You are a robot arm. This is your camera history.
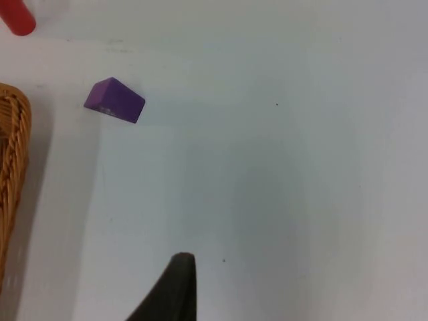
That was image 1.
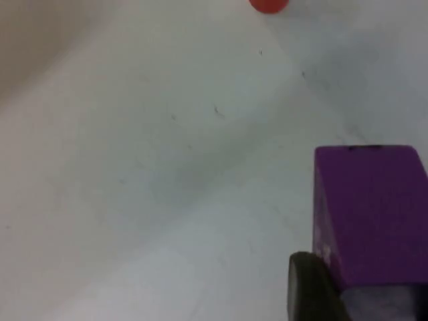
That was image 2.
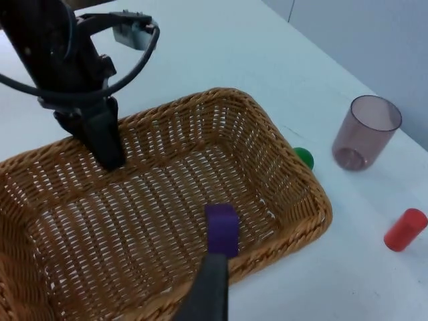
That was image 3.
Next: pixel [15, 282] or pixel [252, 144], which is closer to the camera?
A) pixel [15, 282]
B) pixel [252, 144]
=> A
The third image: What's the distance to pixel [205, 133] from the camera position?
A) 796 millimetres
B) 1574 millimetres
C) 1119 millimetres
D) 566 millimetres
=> D
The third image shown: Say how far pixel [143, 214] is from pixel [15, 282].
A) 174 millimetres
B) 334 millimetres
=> A
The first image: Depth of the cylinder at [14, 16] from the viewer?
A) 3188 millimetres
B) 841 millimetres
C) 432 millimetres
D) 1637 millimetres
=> C
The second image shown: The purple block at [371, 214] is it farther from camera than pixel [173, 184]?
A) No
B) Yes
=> A
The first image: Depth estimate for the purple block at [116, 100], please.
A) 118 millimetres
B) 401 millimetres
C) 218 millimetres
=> B
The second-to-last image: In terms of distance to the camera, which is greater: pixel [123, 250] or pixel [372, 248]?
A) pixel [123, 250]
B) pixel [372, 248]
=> A
